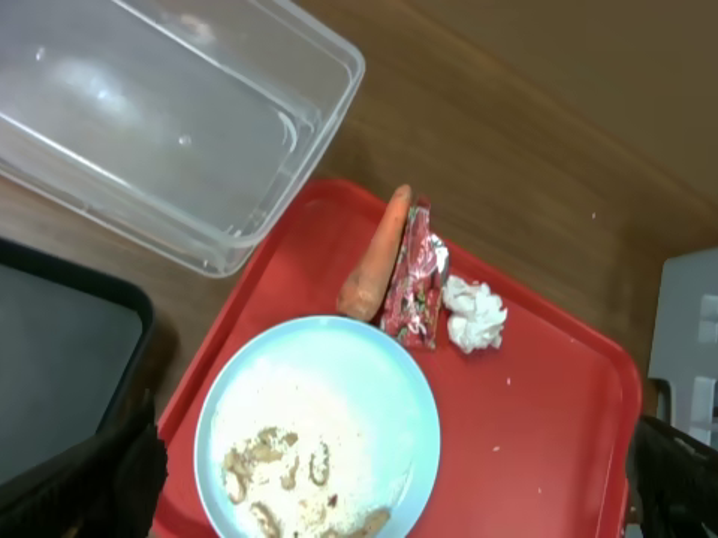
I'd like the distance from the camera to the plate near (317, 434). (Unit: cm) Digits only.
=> 36.9
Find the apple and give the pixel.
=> no apple in this image
